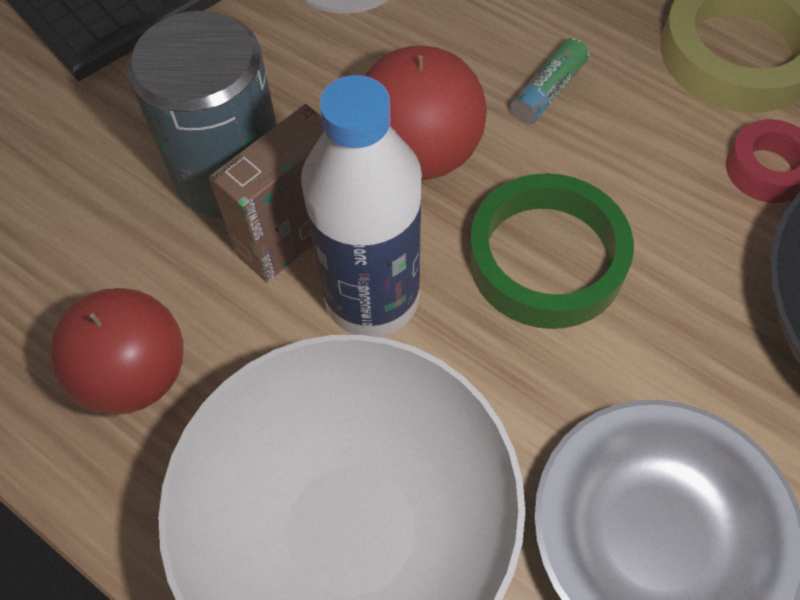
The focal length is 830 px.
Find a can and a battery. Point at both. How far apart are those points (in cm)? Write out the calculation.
Can: pixel (200, 97), depth ≈ 44.1 cm
Battery: pixel (549, 81), depth ≈ 56.1 cm
Difference in the image plane ≈ 21.1 cm
Depth difference = 56.1 − 44.1 = 12.0 cm
Straight-line distance = √(difference in the image plane² + depth difference²) = √(21.1² + 12.0²) = 24.3 cm
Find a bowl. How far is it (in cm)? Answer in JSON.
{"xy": [666, 510], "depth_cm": 44.0}
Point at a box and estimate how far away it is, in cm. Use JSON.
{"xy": [269, 194], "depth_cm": 45.2}
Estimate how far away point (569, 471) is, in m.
0.44
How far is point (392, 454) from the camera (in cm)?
45.3
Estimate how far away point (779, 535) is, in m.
0.42
